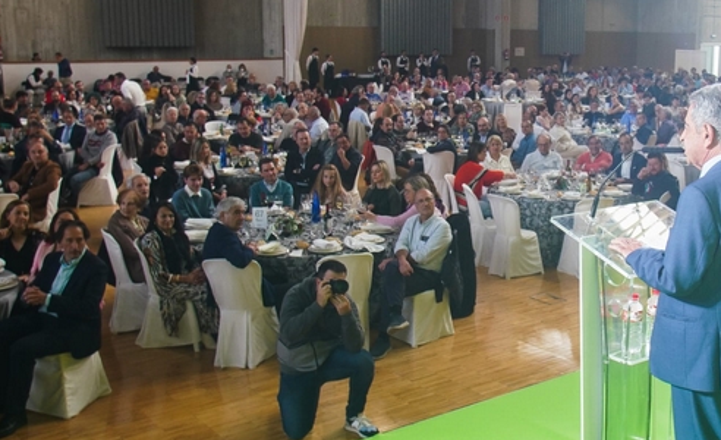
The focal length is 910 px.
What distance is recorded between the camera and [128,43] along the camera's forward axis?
19.6 metres

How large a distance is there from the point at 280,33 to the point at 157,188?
44.5ft

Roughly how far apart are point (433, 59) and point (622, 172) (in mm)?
14547

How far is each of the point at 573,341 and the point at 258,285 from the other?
2210mm

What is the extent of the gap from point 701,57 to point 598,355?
90.7 feet

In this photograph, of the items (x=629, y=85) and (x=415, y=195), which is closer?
(x=415, y=195)

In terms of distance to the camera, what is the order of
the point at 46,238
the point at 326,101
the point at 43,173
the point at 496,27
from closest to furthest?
the point at 46,238
the point at 43,173
the point at 326,101
the point at 496,27

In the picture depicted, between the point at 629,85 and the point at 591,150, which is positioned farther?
the point at 629,85

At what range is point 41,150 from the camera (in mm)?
8253

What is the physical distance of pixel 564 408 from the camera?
13.6 ft

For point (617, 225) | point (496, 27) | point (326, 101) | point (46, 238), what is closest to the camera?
point (617, 225)

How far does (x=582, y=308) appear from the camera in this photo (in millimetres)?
2640

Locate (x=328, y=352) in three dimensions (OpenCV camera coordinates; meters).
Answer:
(-0.16, 0.70, 4.75)

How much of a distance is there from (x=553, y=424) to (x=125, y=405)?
8.58ft

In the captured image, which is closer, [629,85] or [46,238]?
[46,238]

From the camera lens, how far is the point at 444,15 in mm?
24250

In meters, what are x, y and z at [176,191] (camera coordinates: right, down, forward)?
(-1.51, -0.23, 7.60)

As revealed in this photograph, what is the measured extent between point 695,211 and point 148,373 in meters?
4.30

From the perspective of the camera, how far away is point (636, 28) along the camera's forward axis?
29449mm

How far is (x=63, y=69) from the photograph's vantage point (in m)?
17.6

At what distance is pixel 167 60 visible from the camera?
20.0 m

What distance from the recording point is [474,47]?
2520cm

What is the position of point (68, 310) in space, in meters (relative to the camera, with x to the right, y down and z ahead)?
(-1.60, 0.50, 5.07)
